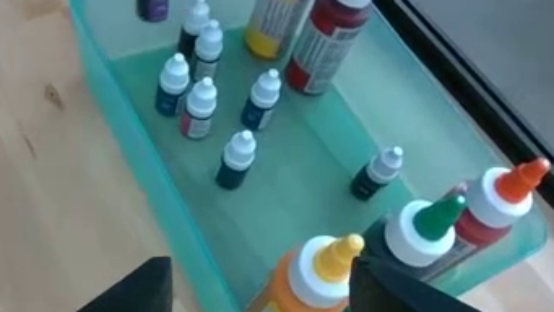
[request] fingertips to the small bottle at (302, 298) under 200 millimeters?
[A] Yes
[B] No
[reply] [A] Yes
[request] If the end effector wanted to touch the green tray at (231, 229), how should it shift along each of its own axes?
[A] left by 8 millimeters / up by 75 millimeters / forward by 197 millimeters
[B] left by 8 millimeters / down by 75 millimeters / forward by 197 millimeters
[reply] [B] left by 8 millimeters / down by 75 millimeters / forward by 197 millimeters
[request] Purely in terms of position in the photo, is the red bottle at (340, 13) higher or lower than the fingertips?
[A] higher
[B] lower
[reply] [A] higher
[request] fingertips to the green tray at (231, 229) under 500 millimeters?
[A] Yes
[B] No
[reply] [A] Yes
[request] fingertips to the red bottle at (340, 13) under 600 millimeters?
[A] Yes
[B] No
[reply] [A] Yes
